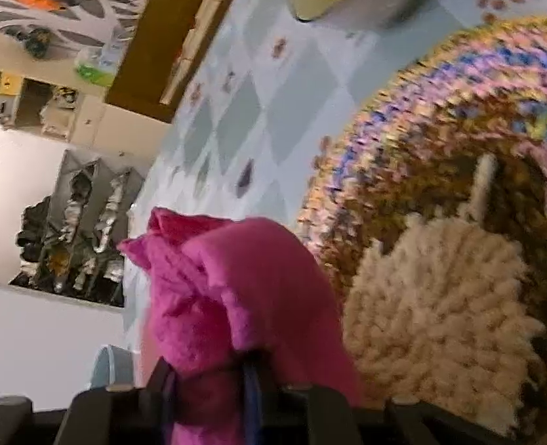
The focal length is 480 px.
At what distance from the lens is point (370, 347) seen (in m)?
0.260

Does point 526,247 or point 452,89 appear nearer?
point 526,247

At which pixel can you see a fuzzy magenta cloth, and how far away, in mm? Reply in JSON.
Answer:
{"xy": [241, 298], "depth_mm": 116}

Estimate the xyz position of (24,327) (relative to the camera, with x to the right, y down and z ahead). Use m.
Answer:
(-0.973, 0.411, 1.711)

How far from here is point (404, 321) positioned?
24.4cm

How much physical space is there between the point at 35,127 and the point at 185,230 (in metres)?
2.971

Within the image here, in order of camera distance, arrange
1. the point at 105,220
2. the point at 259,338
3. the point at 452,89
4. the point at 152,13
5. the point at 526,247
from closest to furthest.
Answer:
the point at 259,338
the point at 526,247
the point at 452,89
the point at 152,13
the point at 105,220

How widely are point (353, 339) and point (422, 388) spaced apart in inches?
2.45

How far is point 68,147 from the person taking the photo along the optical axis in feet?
9.195

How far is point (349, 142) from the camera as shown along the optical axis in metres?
0.342

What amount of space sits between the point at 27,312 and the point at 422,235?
6.168ft

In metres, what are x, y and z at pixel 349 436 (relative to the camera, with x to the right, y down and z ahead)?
(0.013, 0.034, 0.072)

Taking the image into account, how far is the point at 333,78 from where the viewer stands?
0.394 metres

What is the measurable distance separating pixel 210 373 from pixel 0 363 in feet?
5.993

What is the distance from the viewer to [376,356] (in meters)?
0.253

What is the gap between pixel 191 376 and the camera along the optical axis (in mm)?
113

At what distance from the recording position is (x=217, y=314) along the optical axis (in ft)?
0.401
